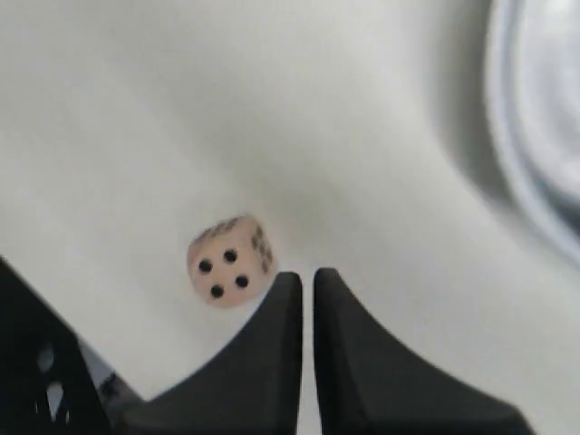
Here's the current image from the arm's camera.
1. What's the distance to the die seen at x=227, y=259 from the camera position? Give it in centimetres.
About 18.1 centimetres from the camera.
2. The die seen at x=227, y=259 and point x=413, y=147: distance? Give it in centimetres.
9.0 centimetres or so.
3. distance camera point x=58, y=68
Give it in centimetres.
I'd estimate 19.3 centimetres.
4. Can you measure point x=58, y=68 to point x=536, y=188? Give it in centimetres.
Best guess: 20.2 centimetres.
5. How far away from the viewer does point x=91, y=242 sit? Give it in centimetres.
Close to 21.4 centimetres.
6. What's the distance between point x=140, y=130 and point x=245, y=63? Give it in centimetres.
About 5.5 centimetres apart.
